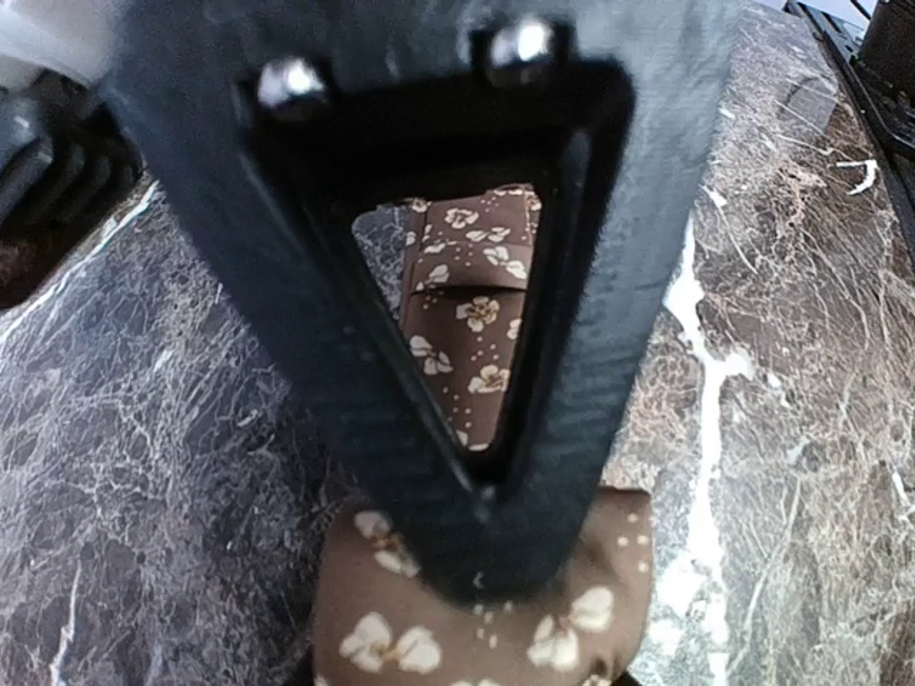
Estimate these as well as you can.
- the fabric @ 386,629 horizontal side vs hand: left
